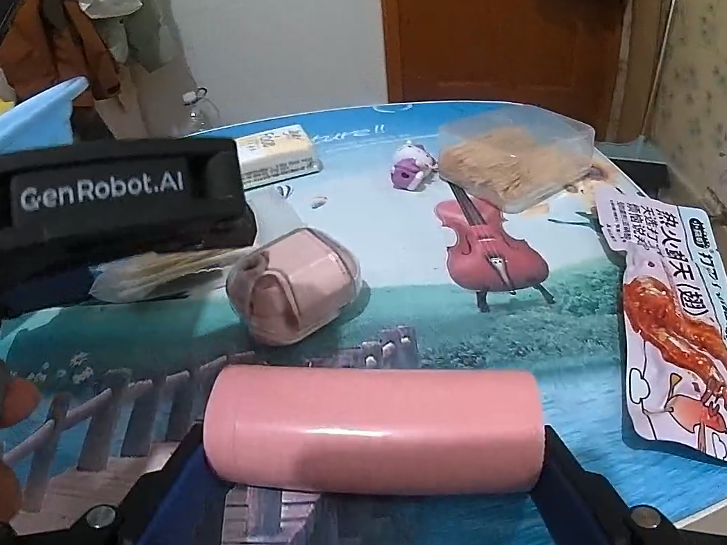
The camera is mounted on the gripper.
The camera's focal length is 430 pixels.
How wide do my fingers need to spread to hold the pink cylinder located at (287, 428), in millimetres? 33 mm.
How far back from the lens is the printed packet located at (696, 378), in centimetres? 11.6 cm.
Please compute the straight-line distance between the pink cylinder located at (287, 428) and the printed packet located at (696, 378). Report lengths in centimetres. 13.6 cm.
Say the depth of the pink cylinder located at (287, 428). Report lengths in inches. 4.0 in.
